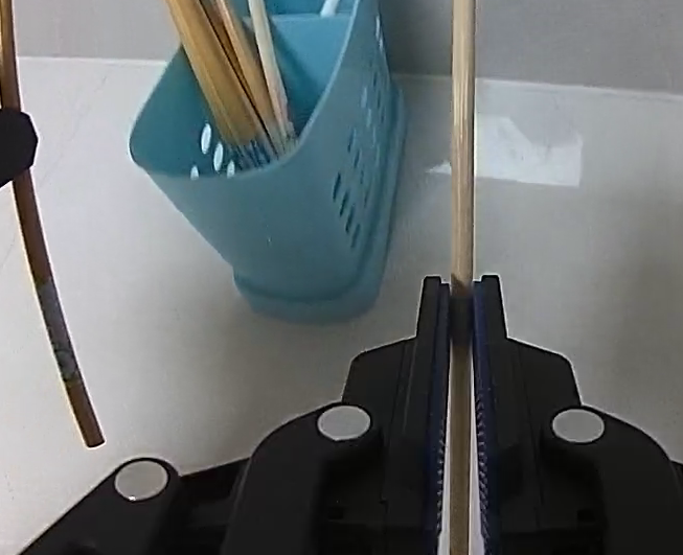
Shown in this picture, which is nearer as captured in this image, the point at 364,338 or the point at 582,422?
the point at 582,422

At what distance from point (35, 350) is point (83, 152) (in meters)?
0.150

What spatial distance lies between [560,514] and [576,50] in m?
0.318

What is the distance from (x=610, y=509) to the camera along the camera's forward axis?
66 mm

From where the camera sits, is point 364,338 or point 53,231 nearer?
point 364,338

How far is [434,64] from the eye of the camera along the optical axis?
0.376 m

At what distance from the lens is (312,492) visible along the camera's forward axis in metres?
0.074

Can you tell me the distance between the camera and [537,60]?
346mm

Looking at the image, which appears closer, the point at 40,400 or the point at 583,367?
the point at 583,367

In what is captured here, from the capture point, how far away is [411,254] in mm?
338

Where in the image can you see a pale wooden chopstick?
(463, 4)

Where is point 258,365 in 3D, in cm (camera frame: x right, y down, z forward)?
(-4.3, 4.6, 33.0)

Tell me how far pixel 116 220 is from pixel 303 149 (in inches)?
8.57

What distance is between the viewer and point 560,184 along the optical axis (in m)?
0.332

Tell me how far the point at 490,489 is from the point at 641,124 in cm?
31.9

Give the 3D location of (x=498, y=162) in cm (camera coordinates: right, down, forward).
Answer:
(8.7, -6.4, 34.8)

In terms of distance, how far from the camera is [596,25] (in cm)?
30.8

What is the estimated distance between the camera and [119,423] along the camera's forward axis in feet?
1.089
